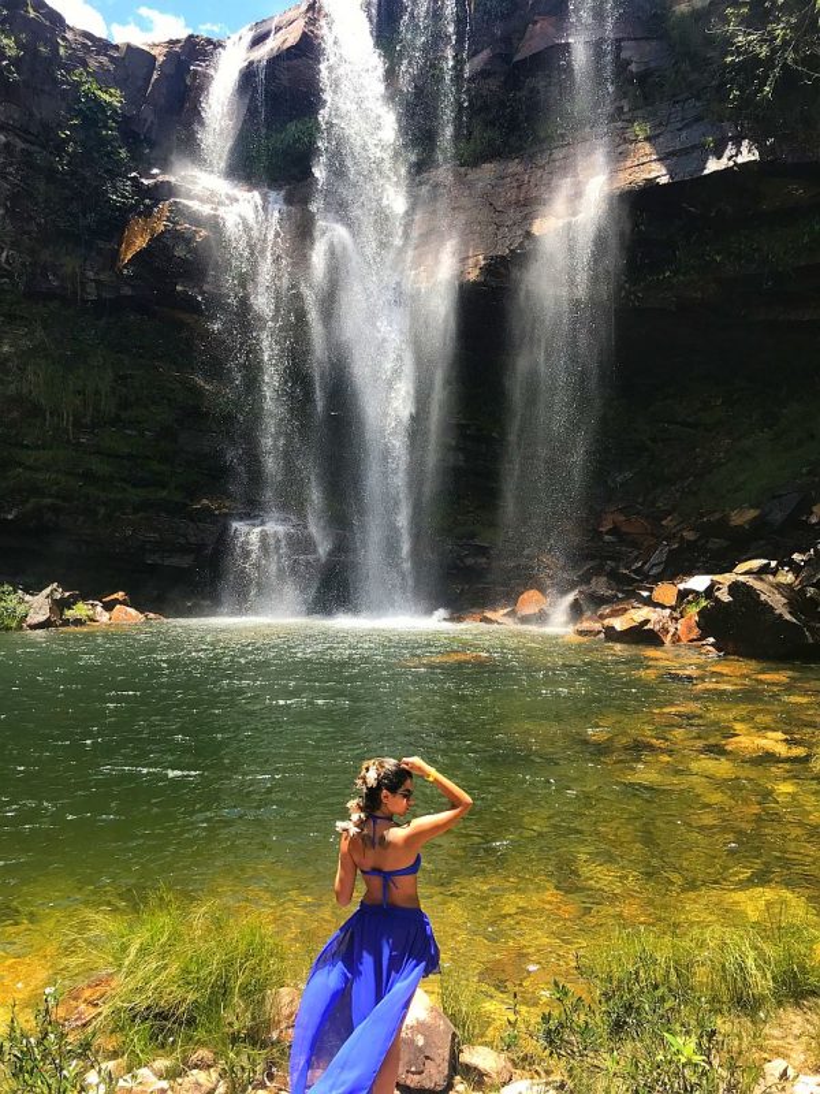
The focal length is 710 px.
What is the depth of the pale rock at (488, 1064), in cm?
318.2
